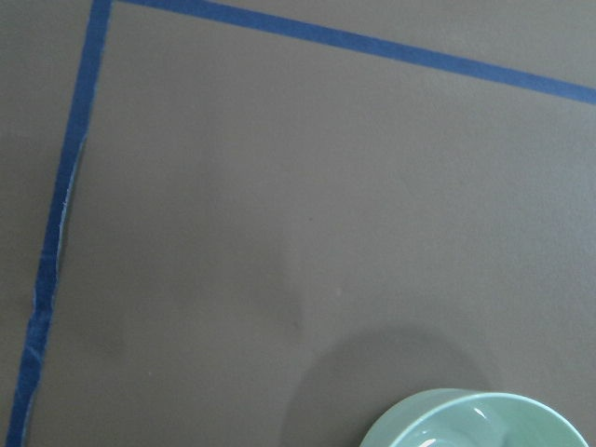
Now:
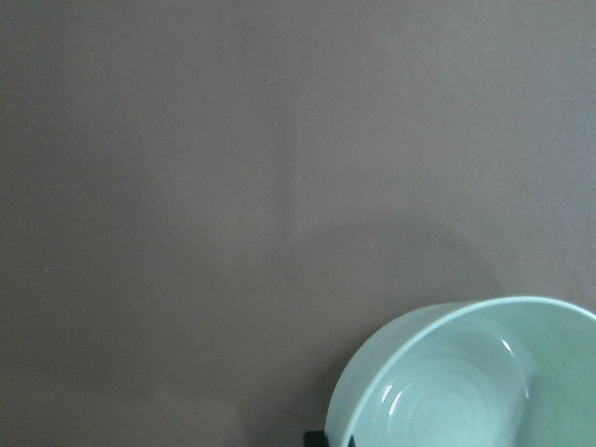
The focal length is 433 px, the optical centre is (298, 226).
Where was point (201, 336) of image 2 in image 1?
[267, 420]
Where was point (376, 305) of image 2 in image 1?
[398, 387]
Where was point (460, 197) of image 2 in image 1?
[456, 300]
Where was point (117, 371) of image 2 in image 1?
out of view
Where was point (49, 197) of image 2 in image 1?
[153, 319]
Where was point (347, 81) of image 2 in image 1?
[368, 218]
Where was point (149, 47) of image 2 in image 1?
[224, 203]
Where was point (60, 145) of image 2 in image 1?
[161, 279]
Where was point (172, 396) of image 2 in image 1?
out of view
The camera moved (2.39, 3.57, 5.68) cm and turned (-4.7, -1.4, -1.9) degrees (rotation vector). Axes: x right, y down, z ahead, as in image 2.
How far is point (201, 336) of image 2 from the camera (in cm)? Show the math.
Same point in image 1: (267, 420)
Lens distortion: small
With the camera's turn undone = (267, 420) rotated by (4.7, 1.4, 1.9) degrees = (273, 378)
Parallax in x = 273 - 201 = 72 px
Pixels from centre = 273 - 298 = -25 px
Depth = (focal length * move right - pixels from centre * move ahead) / parallax = (433 * 2.39 - (-25) * 5.68) / 72 = (1034.87 - (-142)) / 72 = 1176.87 / 72 = 16.3 cm
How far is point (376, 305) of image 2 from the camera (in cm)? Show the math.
Same point in image 1: (398, 387)
Lens distortion: small
With the camera's turn undone = (398, 387) rotated by (4.7, 1.4, 1.9) degrees = (402, 352)
Parallax in y = 352 - 305 = 47 px
Pixels from centre = 352 - 226 = 126 px
Depth = (focal length * move down - pixels from centre * move ahead) / parallax = (433 * 3.57 - 126 * 5.68) / 47 = (1545.81 - 715.68) / 47 = 830.13 / 47 = 17.7 cm
